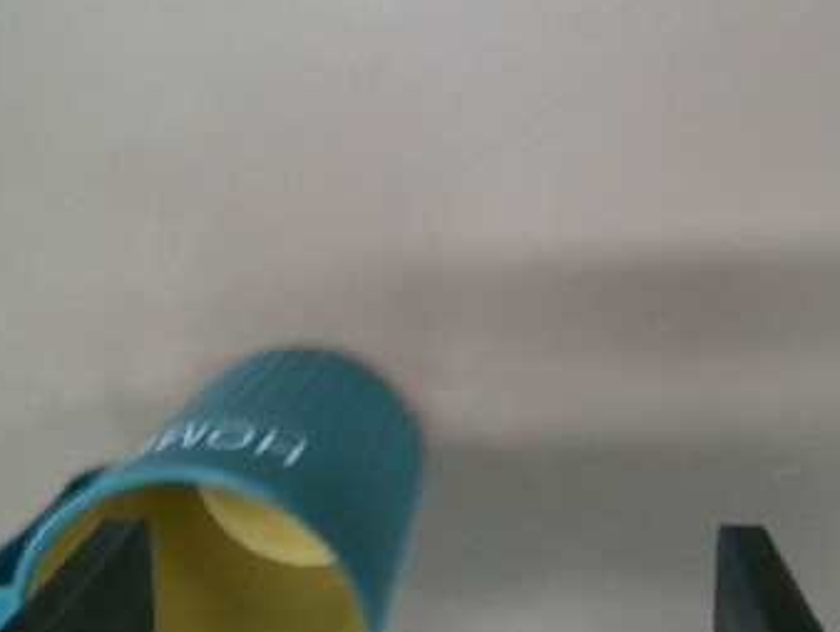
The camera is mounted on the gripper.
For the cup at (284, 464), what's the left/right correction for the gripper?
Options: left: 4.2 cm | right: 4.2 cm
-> left: 4.2 cm
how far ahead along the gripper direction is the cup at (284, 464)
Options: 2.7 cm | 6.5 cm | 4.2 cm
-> 6.5 cm
